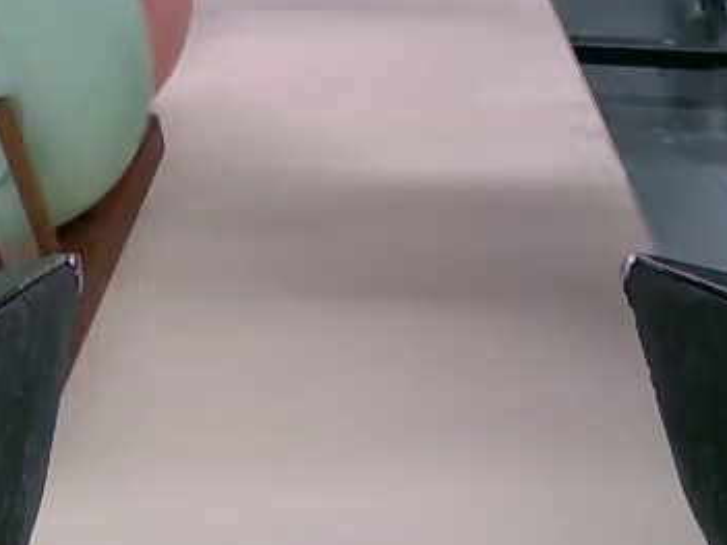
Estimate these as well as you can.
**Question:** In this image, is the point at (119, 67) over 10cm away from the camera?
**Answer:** Yes

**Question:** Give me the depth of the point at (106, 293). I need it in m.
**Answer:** Roughly 0.329m.

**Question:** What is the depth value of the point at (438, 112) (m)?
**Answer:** It's roughly 0.428m from the lens.

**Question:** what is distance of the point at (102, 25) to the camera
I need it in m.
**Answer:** It's roughly 0.270m from the lens.

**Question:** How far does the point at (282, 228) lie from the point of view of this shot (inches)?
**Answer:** Its depth is about 14.1in.

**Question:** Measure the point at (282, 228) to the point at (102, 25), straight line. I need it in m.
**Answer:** Roughly 0.122m.

